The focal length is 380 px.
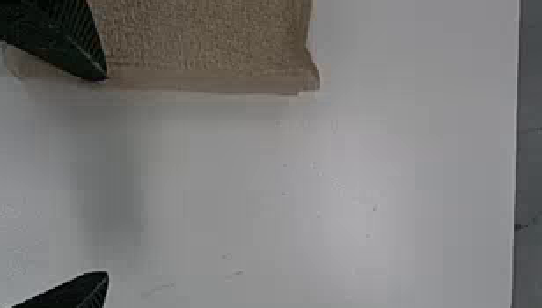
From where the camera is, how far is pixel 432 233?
307mm

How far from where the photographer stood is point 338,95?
0.854ft

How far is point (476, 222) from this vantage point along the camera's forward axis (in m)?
0.33

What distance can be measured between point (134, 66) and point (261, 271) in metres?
0.15

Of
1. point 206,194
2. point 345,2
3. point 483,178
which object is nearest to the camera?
point 206,194

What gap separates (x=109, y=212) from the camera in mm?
203

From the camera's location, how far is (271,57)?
0.749ft

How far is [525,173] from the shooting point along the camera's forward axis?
169.4cm

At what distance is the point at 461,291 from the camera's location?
1.079 ft

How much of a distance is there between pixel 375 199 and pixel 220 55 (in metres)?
0.15

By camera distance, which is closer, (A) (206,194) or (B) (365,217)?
(A) (206,194)

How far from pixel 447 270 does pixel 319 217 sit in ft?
0.46

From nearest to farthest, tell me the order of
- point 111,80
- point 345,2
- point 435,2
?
point 111,80
point 345,2
point 435,2

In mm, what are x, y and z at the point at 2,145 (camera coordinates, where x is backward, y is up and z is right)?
(-180, 4, -130)

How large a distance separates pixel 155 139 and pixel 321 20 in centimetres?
13.0

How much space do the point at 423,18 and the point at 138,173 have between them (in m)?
0.23

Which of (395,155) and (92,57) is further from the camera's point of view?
(395,155)

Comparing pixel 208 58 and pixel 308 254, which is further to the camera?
pixel 308 254

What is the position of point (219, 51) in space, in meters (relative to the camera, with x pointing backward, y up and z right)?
(-0.217, 0.057, -0.029)

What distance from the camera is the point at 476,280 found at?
1.099ft

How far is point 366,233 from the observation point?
27.9 centimetres

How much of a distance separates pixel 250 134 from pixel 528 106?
181.7cm

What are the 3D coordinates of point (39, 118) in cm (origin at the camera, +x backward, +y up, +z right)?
(-18.6, 1.7, -11.5)
